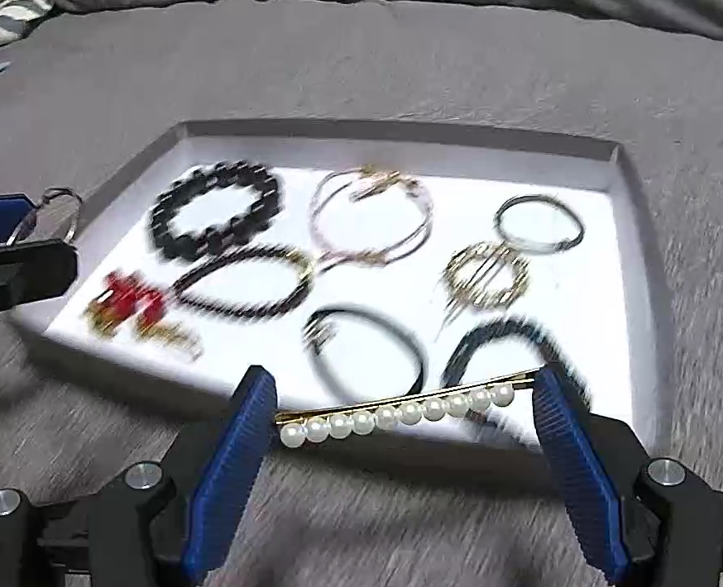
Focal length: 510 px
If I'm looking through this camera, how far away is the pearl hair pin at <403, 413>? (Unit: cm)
approximately 11.9 centimetres

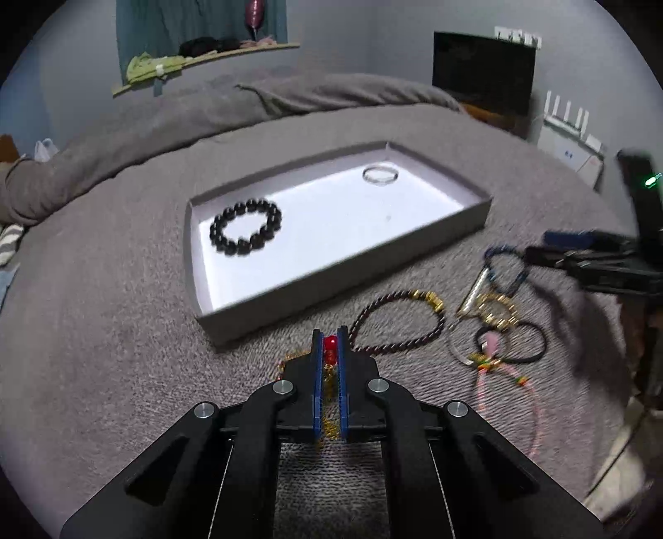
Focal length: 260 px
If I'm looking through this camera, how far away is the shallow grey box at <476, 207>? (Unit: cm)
approximately 21.5 centimetres

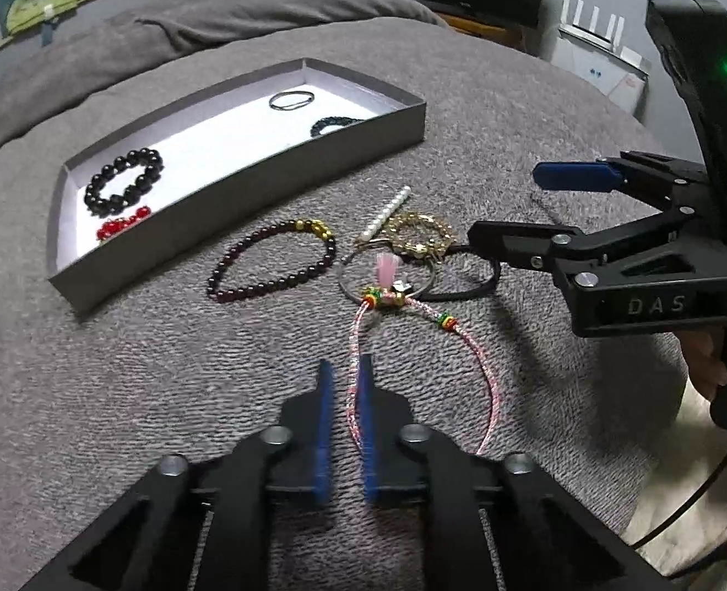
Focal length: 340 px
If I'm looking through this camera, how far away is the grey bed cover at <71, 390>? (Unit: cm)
approximately 12.7 centimetres

